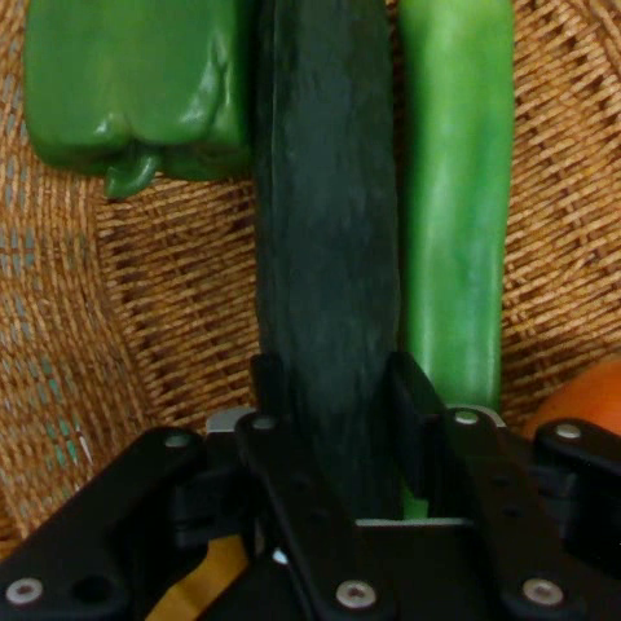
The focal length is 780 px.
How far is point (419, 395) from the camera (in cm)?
16.8
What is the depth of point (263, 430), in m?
0.14
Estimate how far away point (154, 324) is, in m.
0.26
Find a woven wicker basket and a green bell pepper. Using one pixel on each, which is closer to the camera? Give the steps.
Woven wicker basket: at (49, 320), depth ≈ 25.9 cm
Green bell pepper: at (136, 84), depth ≈ 20.2 cm
Comparison: 20.2 < 25.9
Closer: green bell pepper
